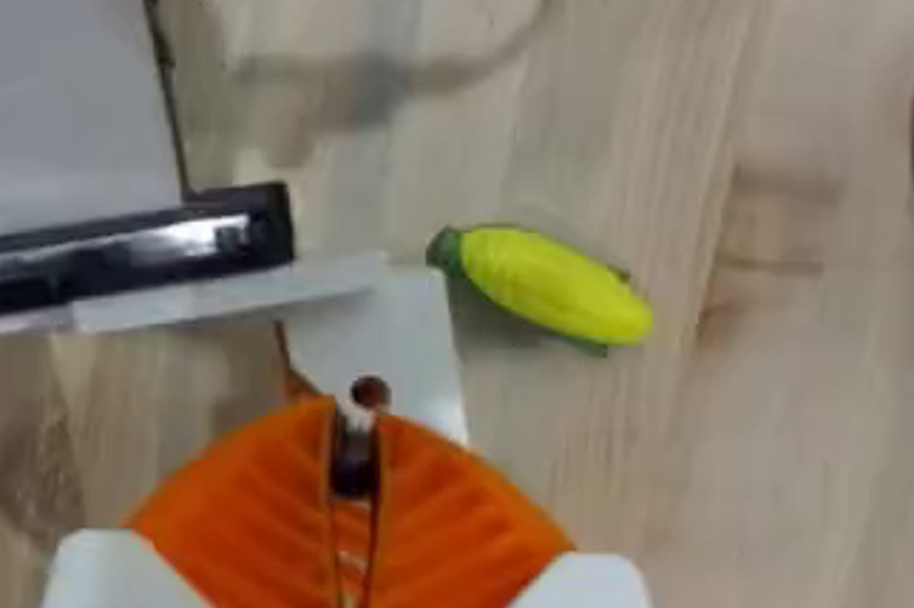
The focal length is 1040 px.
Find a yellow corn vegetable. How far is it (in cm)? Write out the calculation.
Location: (569, 294)
Edge pixels: (444, 231), (647, 333)
Apparent span = √((647 - 444)² + (333 - 231)²) = 227 px
Actual span ≈ 9.0 cm
Depth = focal length × actual span / apparent span = 1040 × 9.0 / 227 = 41.2 cm
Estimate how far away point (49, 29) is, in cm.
18.0
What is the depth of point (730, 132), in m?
0.425
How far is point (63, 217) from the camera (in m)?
0.226
